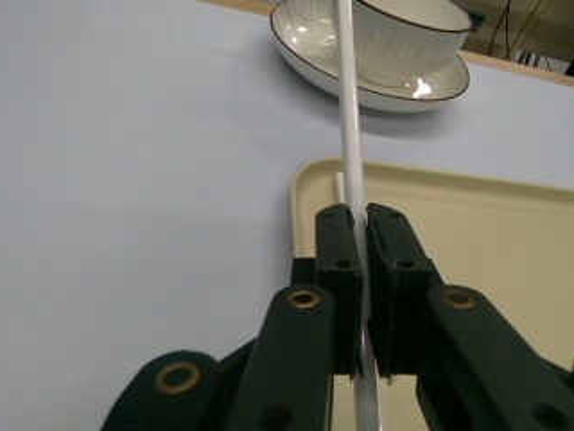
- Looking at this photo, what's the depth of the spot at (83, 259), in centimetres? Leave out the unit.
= 17.9
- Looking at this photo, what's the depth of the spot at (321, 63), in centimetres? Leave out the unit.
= 33.2
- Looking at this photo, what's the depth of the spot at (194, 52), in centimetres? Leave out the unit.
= 32.0
